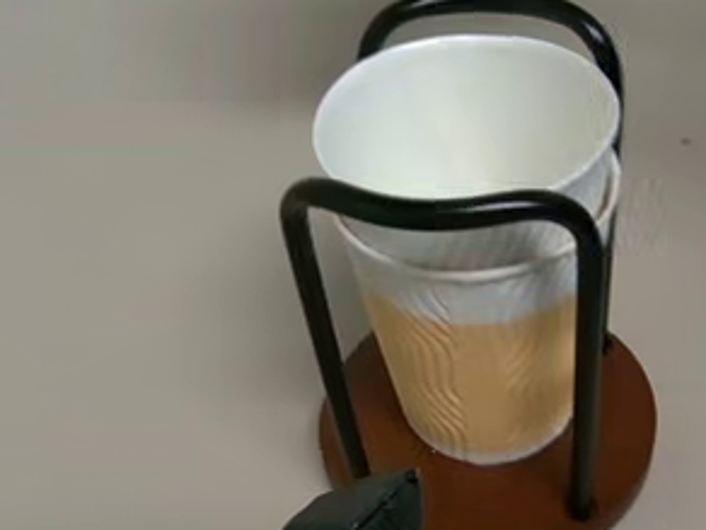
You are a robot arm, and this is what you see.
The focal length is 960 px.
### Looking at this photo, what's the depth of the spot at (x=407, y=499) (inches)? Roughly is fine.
4 inches

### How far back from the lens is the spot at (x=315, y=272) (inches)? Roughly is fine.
9 inches

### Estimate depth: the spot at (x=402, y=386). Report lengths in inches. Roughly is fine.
10 inches

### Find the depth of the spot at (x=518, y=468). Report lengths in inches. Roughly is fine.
10 inches

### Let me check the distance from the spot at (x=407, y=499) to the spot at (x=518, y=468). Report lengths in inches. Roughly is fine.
7 inches

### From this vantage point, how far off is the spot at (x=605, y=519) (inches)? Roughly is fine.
10 inches

